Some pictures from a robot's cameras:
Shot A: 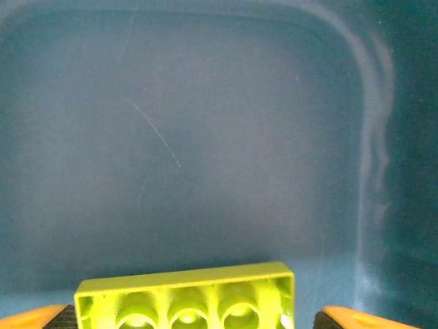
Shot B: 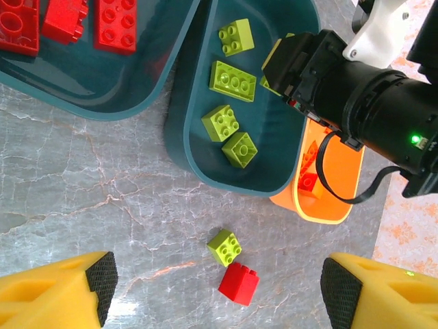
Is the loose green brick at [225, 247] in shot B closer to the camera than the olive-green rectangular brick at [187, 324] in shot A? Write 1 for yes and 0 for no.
0

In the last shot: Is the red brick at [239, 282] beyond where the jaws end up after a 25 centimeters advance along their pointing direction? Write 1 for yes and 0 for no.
0

